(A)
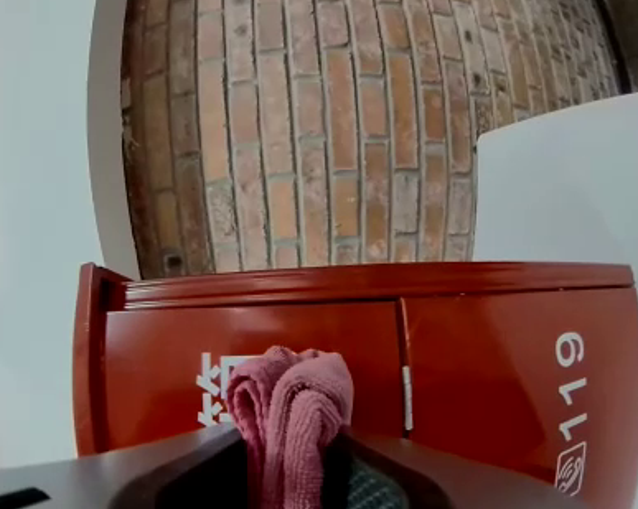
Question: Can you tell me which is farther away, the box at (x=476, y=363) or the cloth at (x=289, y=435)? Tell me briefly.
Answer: The box lies farther out.

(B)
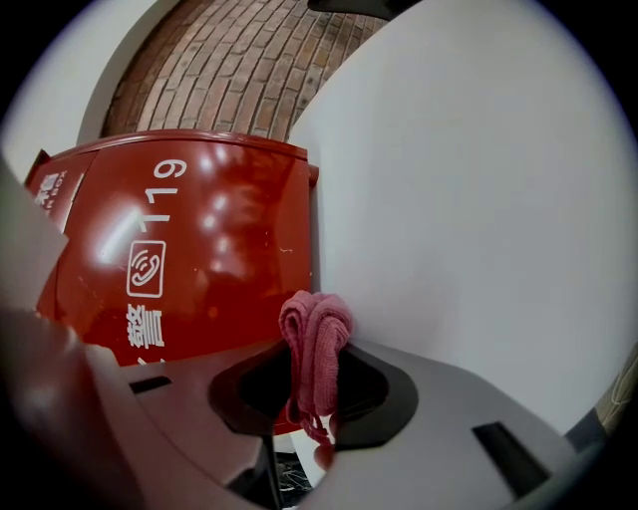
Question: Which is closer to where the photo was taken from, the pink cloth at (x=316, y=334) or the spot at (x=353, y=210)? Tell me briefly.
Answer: The nearer one is the pink cloth at (x=316, y=334).

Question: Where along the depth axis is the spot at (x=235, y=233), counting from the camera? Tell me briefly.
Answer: Maybe 12.1cm.

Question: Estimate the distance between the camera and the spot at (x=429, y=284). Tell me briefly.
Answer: The spot at (x=429, y=284) sits about 7.4cm away.

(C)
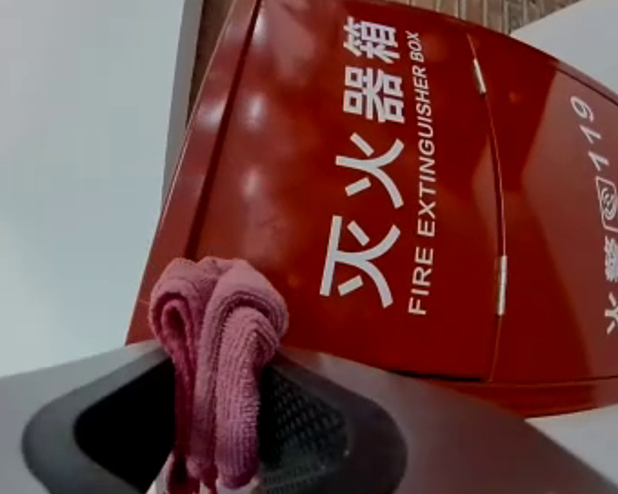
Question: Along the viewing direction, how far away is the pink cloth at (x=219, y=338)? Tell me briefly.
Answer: The depth is 8.8cm.

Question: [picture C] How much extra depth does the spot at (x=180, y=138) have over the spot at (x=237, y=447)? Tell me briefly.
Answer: Close to 38.3cm.

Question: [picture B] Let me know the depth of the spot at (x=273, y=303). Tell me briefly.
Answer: 12.4cm or so.

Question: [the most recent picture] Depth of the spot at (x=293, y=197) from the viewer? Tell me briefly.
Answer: Roughly 16.0cm.

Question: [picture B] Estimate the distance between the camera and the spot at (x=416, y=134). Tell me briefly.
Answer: It's 7.2cm away.

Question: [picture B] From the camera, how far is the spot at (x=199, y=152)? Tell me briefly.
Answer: The depth is 11.4cm.

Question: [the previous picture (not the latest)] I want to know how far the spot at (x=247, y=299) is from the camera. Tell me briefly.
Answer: The camera is 11.6cm from the spot at (x=247, y=299).

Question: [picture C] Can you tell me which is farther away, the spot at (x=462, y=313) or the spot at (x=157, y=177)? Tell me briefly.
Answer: Probably the spot at (x=157, y=177).

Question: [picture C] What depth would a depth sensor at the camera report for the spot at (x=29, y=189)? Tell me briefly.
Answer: The depth is 40.9cm.

